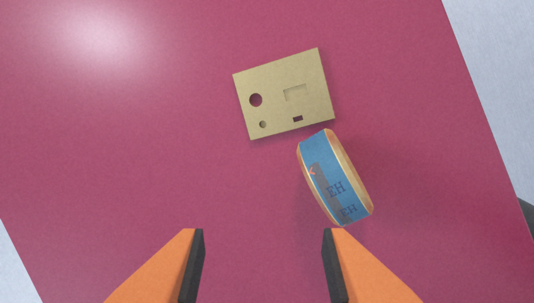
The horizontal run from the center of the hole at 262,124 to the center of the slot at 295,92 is 0.047 metres.
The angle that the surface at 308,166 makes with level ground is 35°.
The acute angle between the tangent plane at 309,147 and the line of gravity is 31°.
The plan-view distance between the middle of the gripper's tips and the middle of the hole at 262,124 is 0.054 metres.
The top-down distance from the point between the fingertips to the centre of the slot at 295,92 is 0.053 metres.
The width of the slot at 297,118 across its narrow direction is 0.005 metres.
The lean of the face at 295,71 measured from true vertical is 90°.
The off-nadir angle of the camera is 15°.
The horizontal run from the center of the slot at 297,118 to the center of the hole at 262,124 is 0.037 metres.
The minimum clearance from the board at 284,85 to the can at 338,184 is 0.016 metres.
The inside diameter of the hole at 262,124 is 0.008 metres.
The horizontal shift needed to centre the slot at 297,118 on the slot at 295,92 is 0.026 metres.
